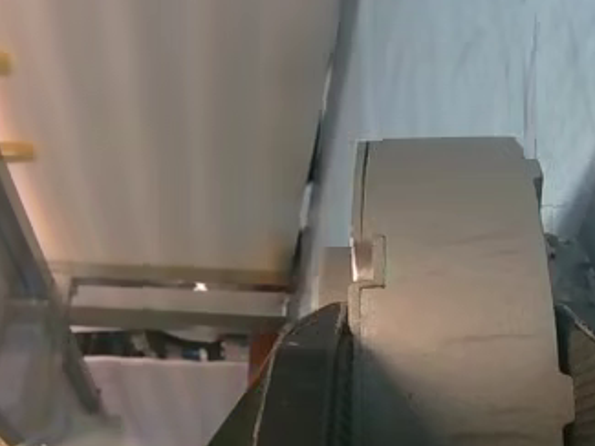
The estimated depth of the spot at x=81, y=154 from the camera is 0.932 m.
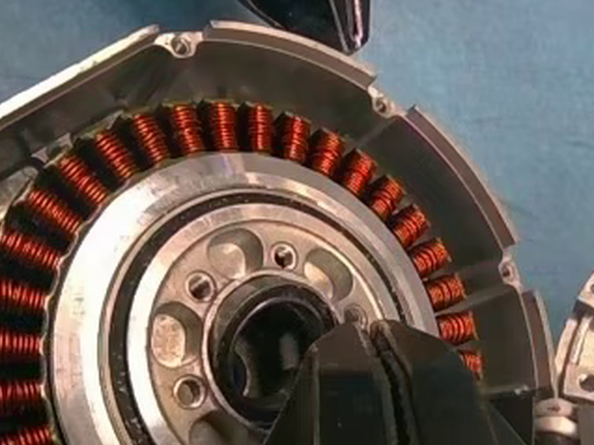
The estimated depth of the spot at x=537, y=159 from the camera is 0.182 m.
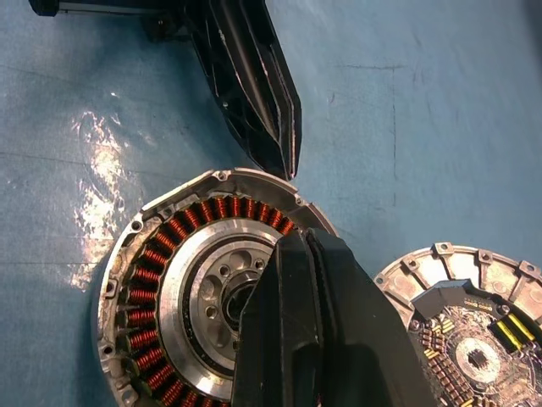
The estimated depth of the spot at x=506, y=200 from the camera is 0.293 m.
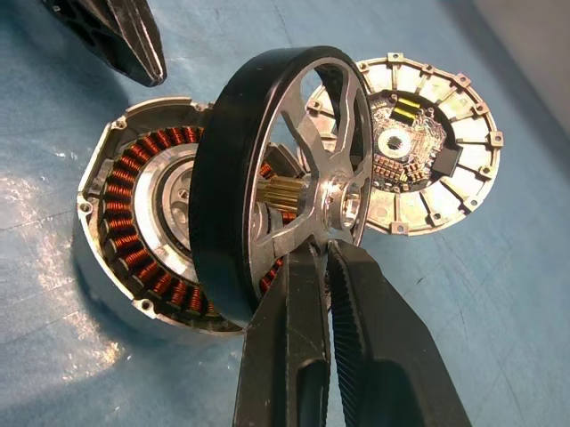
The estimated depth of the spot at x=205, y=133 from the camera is 0.081 m.
